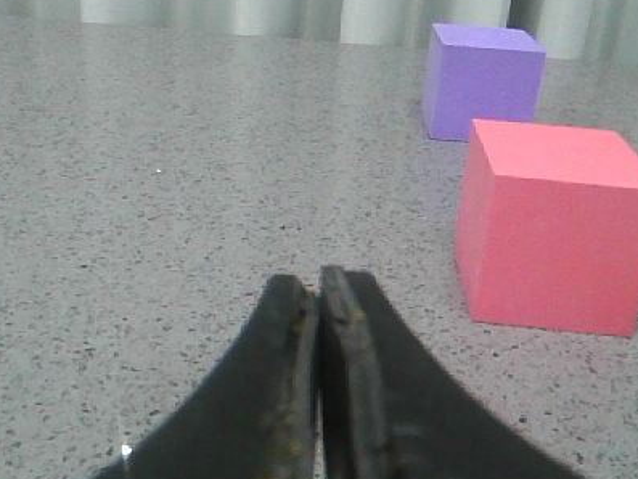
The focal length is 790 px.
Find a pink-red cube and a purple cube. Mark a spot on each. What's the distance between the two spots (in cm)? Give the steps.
Pink-red cube: pixel (560, 212), depth ≈ 27.7 cm
Purple cube: pixel (484, 69), depth ≈ 46.6 cm
Difference across the image ≈ 7.0 cm
Depth difference = 46.6 - 27.7 = 18.9 cm
Straight-line distance = √(difference across the image² + depth difference²) = √(7.0² + 18.9²) = 20.2 cm
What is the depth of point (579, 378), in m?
0.268
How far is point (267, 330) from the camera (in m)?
0.099
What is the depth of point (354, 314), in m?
0.102
